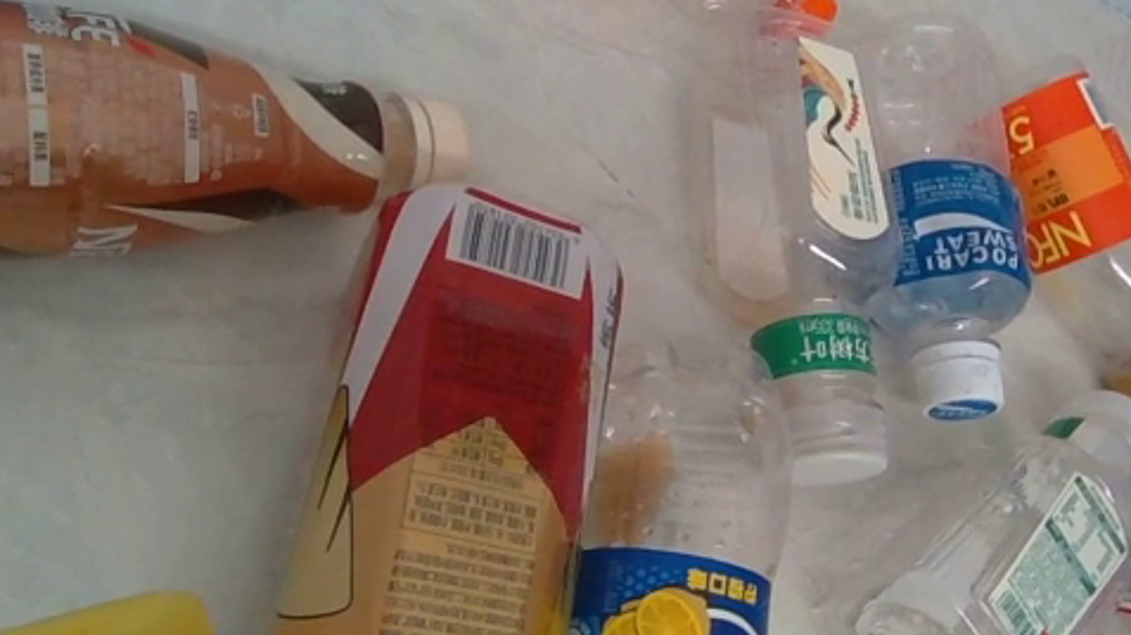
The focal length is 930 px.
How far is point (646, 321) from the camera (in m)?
0.32
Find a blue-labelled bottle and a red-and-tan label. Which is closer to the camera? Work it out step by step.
Blue-labelled bottle: at (959, 287), depth ≈ 33.3 cm
Red-and-tan label: at (1075, 174), depth ≈ 39.9 cm
Comparison: 33.3 < 39.9
Answer: blue-labelled bottle
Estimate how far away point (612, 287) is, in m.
0.24
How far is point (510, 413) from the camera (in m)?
0.21
